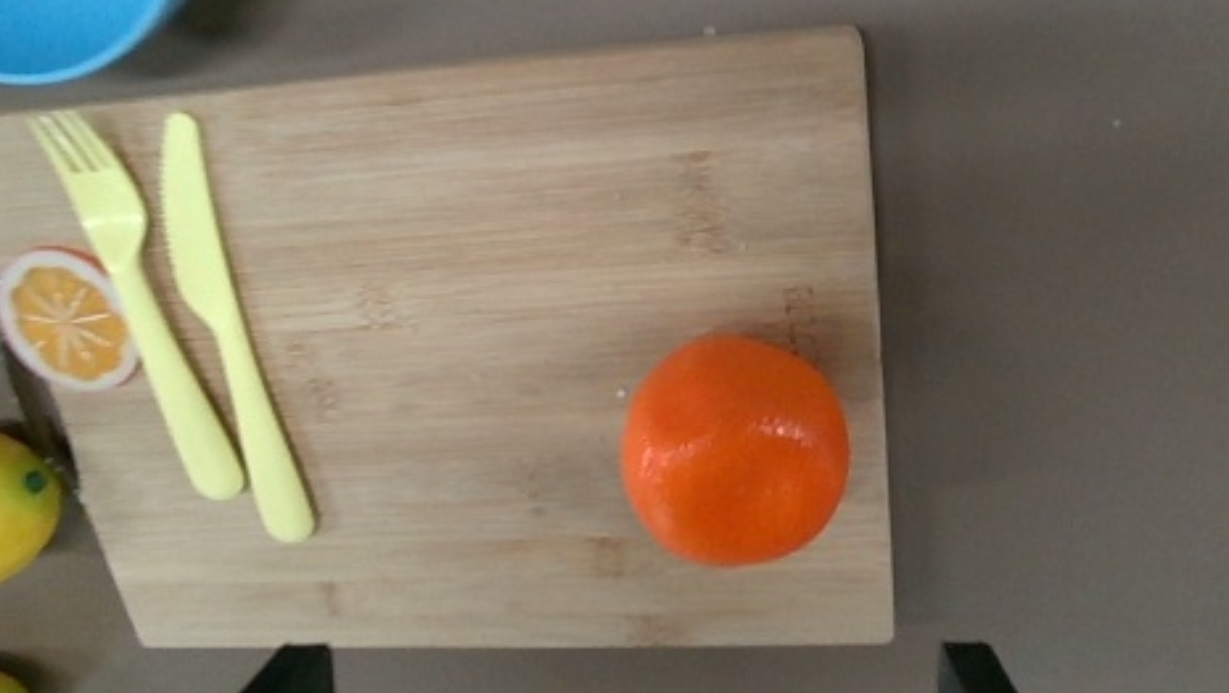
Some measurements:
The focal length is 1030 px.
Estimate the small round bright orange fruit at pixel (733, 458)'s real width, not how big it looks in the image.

around 7.2cm

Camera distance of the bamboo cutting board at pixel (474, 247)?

around 36.1cm

